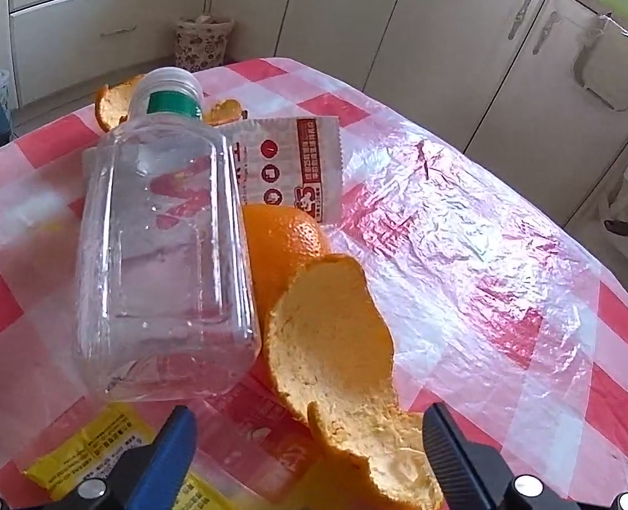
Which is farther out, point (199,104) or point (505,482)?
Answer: Point (199,104).
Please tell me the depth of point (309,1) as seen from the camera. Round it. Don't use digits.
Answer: One hundred six centimetres.
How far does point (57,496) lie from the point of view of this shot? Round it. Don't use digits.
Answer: Nine centimetres.
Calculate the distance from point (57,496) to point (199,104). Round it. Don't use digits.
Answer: Eighteen centimetres.
